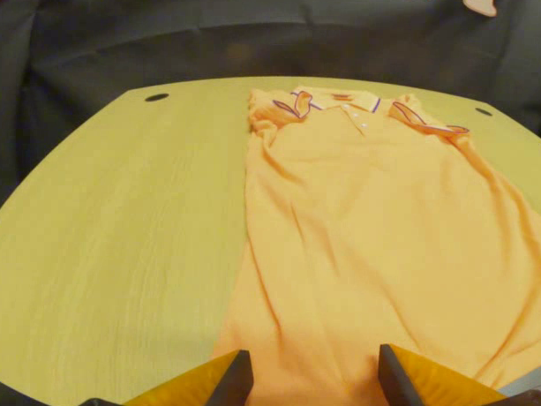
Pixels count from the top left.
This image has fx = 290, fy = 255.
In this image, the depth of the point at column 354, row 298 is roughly 18.1 cm.
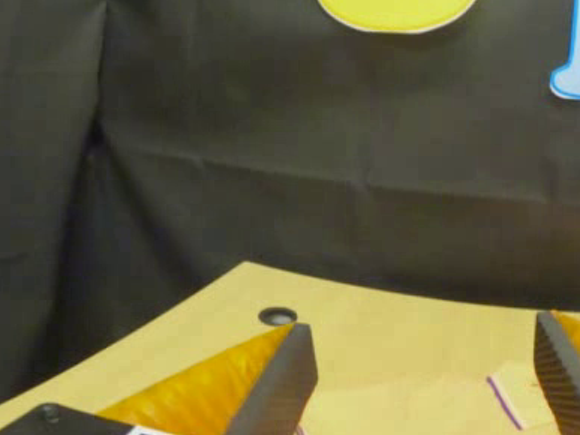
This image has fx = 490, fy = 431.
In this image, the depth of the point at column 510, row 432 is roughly 45.9 cm.
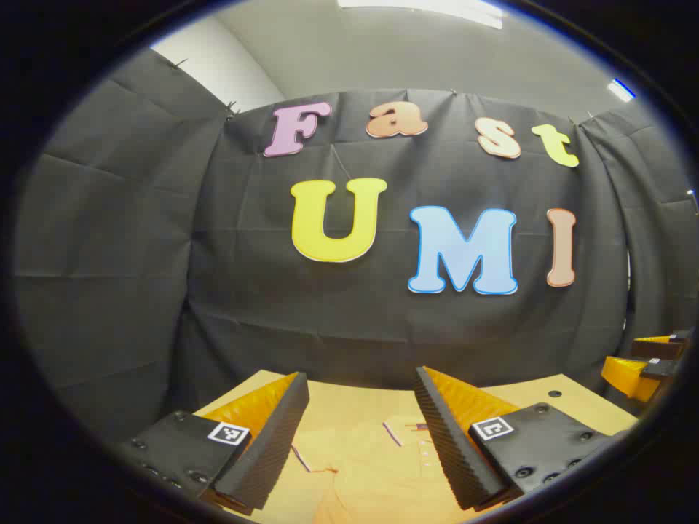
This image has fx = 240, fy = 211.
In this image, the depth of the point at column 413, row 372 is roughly 69.9 cm.
